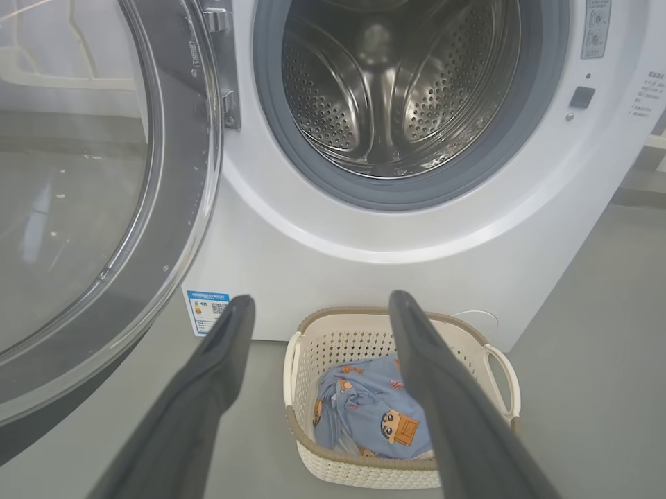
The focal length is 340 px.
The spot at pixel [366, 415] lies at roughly 46.4 centimeters from the camera.
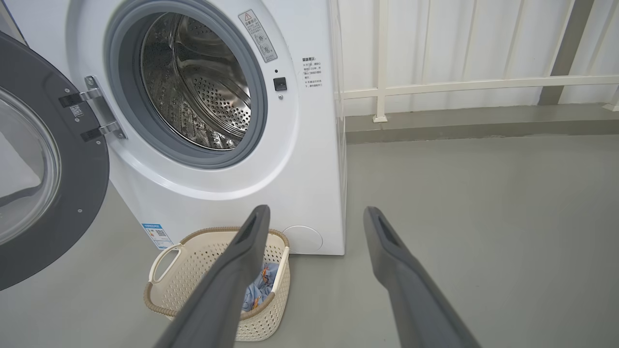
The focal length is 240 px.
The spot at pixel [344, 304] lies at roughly 53.4 centimeters from the camera.
